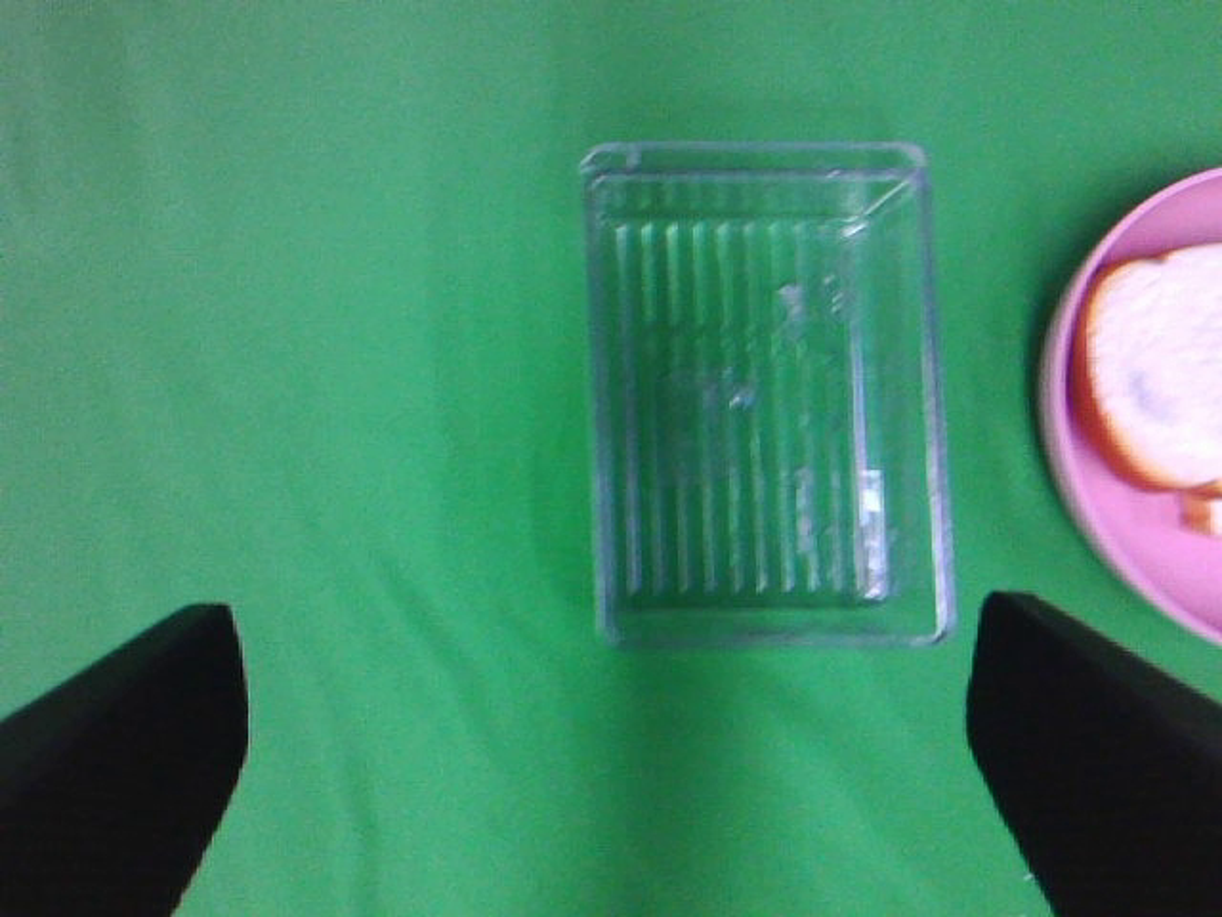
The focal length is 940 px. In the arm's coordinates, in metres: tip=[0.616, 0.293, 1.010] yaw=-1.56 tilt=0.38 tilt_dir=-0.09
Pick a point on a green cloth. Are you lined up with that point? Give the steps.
Green cloth: at (294, 362)
Going straight down, the gripper lands at: (567, 501)
Error right in the picture: about -0.114 m
Error up in the picture: about 0.057 m
Picture right, in the arm's axes = (cos(yaw), sin(yaw)) = (cos(-1.56), sin(-1.56)) = (0.011, -1.000)
Picture up, in the arm's axes = (-sin(yaw), cos(yaw)) = (1.000, 0.011)
Move = error right * picture right + error up * picture up = -0.114 * (0.011, -1.000) + 0.057 * (1.000, 0.011) = (0.056, 0.115) m
Goal = tip + move = (0.616, 0.293) + (0.056, 0.115) = (0.672, 0.408) m
Length of the move = sqrt(0.056^2 + 0.115^2) = 0.128 m
Lined up (within 0.02 m)? 0.128 >= 0.02, so no
